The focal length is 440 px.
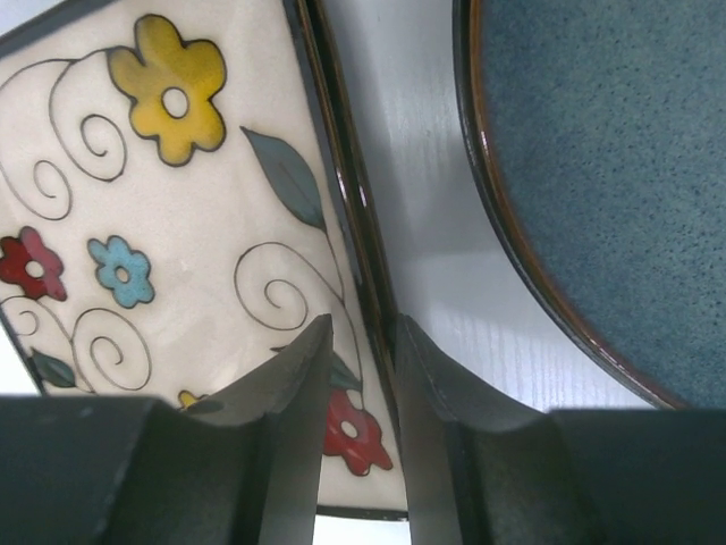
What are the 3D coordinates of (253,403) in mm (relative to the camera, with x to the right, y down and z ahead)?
(-20, 22, 79)

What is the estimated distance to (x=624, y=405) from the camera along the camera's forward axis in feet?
0.516

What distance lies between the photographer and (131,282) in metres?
0.198

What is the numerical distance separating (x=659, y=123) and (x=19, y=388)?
1.101 ft

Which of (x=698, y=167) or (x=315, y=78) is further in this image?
(x=315, y=78)

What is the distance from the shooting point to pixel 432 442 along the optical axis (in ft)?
0.198

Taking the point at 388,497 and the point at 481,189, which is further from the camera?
the point at 388,497

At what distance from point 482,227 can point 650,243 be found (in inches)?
1.96

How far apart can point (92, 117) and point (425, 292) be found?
14.8 cm

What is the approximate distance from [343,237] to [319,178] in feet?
0.070

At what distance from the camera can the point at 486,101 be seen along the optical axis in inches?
4.12

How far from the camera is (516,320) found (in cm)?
15.6

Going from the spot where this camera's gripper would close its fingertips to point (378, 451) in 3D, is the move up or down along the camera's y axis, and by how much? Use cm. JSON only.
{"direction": "down", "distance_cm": 5.4}

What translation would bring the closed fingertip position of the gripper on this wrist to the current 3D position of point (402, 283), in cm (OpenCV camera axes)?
(1.5, -1.6, 1.6)

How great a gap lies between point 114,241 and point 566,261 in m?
0.181

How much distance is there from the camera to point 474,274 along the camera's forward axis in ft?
0.509

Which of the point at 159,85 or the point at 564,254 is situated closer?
the point at 564,254

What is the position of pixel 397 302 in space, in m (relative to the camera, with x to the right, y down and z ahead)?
(0.013, 0.009, 0.168)

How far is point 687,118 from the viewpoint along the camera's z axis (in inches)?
4.10

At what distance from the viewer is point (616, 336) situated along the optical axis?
0.376ft

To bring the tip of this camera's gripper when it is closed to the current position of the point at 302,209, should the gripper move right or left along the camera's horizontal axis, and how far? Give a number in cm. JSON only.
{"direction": "left", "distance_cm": 2.0}

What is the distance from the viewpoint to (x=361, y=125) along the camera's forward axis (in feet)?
0.495

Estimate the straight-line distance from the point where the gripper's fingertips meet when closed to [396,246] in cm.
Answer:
3.3

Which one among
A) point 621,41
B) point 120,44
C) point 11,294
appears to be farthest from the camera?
point 11,294

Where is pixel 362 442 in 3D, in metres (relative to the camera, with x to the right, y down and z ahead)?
(-0.001, 0.068, 0.183)

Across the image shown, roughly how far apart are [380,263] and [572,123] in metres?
0.073

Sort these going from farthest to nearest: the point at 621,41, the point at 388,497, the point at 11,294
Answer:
the point at 11,294 > the point at 388,497 > the point at 621,41
